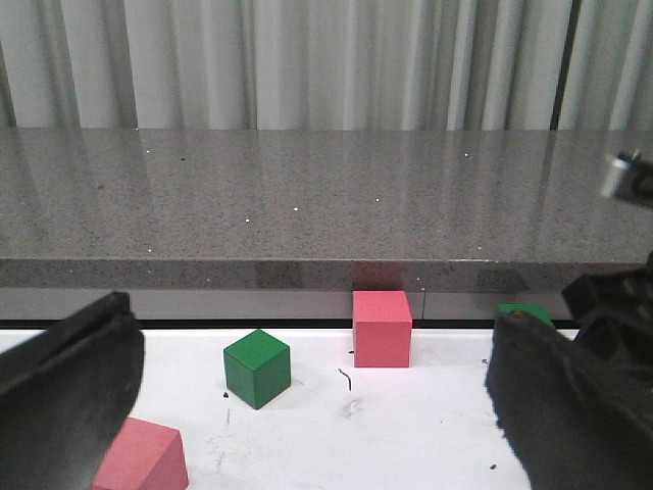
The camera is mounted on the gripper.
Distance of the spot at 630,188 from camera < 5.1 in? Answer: Nope.
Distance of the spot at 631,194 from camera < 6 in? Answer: Nope.
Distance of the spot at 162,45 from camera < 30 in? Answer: Nope.
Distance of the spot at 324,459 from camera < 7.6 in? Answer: Nope.
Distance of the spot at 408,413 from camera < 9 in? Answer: Nope.
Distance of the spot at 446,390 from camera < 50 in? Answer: Yep.
